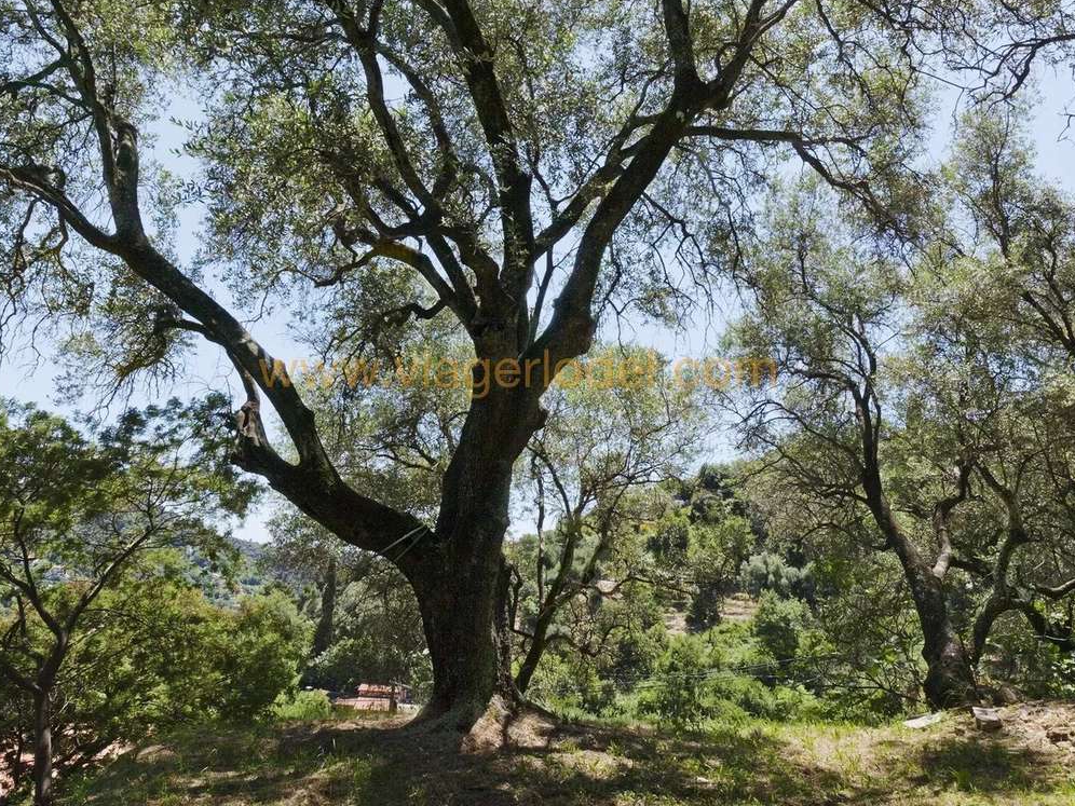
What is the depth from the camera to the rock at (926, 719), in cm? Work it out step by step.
Edges: (904, 726), (945, 713)
Physical span across the line of sight: about 38.9 cm
Apparent span = sqrt((945 - 904)^2 + (726 - 713)^2) = 43 px
Focal length: about 680 px
Depth = focal length * physical span / apparent span = 680 * 38.9 / 43 = 615.2 cm
